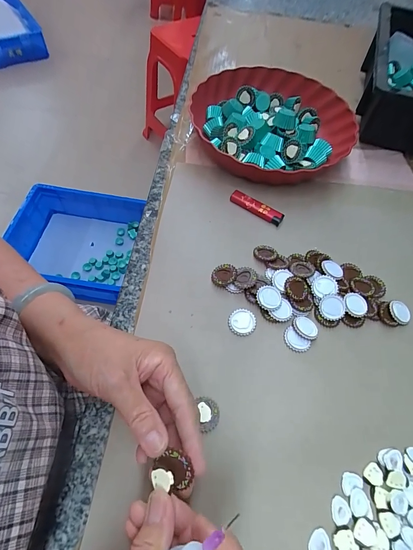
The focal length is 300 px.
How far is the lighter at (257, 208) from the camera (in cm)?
39.4
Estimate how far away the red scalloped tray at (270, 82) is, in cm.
45.2
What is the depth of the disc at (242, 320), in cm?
31.4
